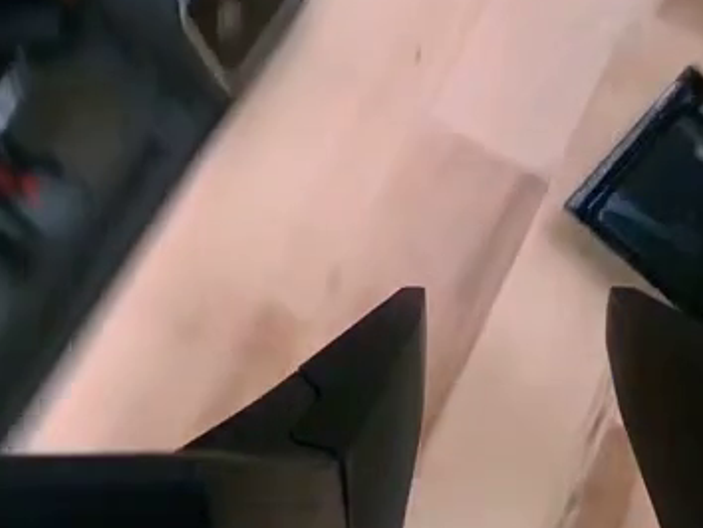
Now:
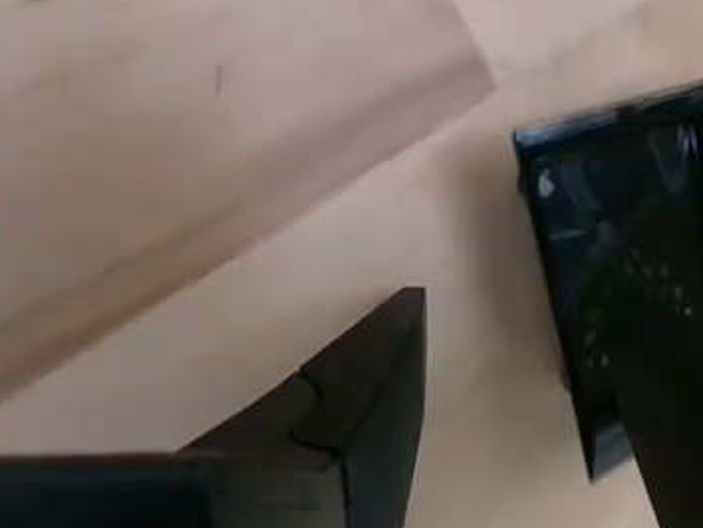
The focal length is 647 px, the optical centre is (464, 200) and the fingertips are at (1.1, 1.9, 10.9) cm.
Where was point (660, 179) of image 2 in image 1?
[693, 155]
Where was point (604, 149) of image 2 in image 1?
[626, 174]
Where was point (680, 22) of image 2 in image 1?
[633, 64]
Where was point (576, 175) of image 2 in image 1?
[619, 199]
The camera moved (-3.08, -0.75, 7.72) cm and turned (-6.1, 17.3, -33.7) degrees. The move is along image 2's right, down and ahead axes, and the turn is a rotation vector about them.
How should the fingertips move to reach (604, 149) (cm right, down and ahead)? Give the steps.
Same point in image 1: (626, 174)
Lens distortion: small
Corrected for the turn = (626, 174) rotated by (6.1, -17.3, 33.7) degrees = (445, 147)
Disparity in x = 445 - 604 = -159 px
Pixels from centre = 445 - 464 = -19 px
Depth = (focal length * move right - pixels from centre * move ahead) / disparity = (647 * (-3.08) - (-19) * 7.72) / (-159) = (-1992.76 - (-146.68)) / (-159) = -1846.08 / (-159) = 11.6 cm
Right of the camera = (x - centre x) * depth / focal length = (604 - 464) * 11.6 / 647 = 2.5 cm
Down from the camera = (y - centre y) * depth / focal length = (149 - 200) * 11.6 / 647 = -0.9 cm
Offset = (right, down, depth) - fingertips = (2.5, -0.9, 11.6) - (1.1, 1.9, 10.9) = (1.4, -2.8, 0.7) cm
Between the fingers? no
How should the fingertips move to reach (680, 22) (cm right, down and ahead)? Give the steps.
Same point in image 1: (633, 64)
Lens distortion: small
Corrected for the turn = (633, 64) rotated by (6.1, -17.3, 33.7) degrees = (511, 62)
Disparity in x = 511 - 680 = -169 px
Pixels from centre = 511 - 464 = 47 px
Depth = (focal length * move right - pixels from centre * move ahead) / disparity = (647 * (-3.08) - 47 * 7.72) / (-169) = (-1992.76 - 362.84) / (-169) = -2355.6 / (-169) = 13.9 cm
Right of the camera = (x - centre x) * depth / focal length = (680 - 464) * 13.9 / 647 = 4.6 cm
Down from the camera = (y - centre y) * depth / focal length = (22 - 200) * 13.9 / 647 = -3.8 cm
Offset = (right, down, depth) - fingertips = (4.6, -3.8, 13.9) - (1.1, 1.9, 10.9) = (3.5, -5.7, 3.0) cm
Between the fingers? no
